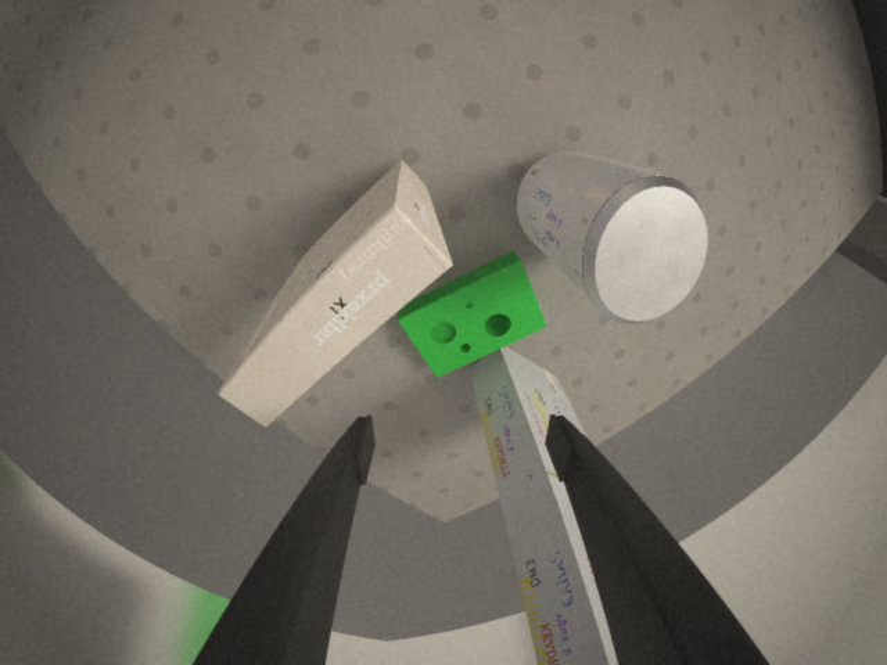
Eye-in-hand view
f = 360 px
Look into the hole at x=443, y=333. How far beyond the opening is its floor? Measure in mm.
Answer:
6 mm
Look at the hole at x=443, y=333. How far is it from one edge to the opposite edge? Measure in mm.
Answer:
19 mm
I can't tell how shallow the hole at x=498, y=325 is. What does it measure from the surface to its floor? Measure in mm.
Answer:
18 mm
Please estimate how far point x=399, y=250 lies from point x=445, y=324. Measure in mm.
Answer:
170 mm
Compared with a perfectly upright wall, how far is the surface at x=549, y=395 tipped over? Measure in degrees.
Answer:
0°
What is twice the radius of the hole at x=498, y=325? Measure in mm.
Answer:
20 mm
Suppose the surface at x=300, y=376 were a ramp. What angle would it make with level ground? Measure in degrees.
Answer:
0°
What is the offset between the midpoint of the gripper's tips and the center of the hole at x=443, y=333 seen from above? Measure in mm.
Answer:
47 mm
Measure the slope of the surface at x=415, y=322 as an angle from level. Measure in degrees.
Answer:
1°
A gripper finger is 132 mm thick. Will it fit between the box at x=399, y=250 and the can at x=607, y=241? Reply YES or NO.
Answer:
NO
